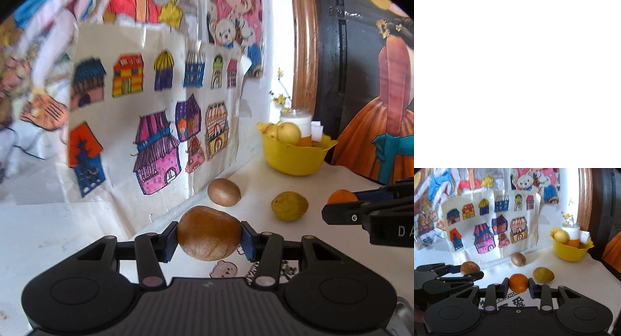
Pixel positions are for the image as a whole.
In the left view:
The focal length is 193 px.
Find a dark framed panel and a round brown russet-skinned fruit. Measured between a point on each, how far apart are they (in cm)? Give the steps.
Dark framed panel: pixel (334, 78), depth ≈ 55.9 cm
Round brown russet-skinned fruit: pixel (209, 236), depth ≈ 12.3 cm
Offset in the image plane ≈ 66.0 cm
Depth offset = 55.9 - 12.3 = 43.6 cm
Straight-line distance = √(offset in the image plane² + depth offset²) = √(66.0² + 43.6²) = 79.1 cm
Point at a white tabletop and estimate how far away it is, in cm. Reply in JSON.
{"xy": [52, 232], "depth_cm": 16.0}
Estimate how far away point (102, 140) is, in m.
0.185
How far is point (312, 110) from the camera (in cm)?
49.9
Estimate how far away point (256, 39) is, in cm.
37.4
